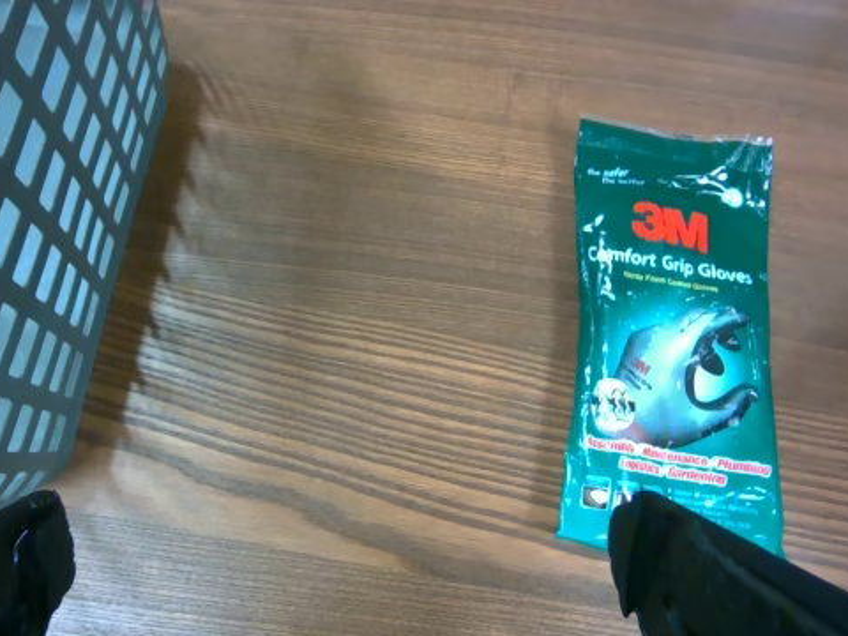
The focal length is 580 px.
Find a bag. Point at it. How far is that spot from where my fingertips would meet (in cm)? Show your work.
Where the fingertips would meet: at (344, 522), depth ≈ 9.5 cm
Bag: at (672, 435), depth ≈ 34.8 cm
Forward = object depth - fingertip depth = 34.8 - 9.5 = 25.3 cm
Right of the fingertips ≈ 19.8 cm
Down from the fingertips ≈ 3.7 cm
Total distance = √(forward² + right² + down²) = √(25.3² + 19.8² + 3.7²) = 32.3 cm
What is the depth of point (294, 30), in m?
0.453
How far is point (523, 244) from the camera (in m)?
0.402
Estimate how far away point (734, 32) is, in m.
0.456
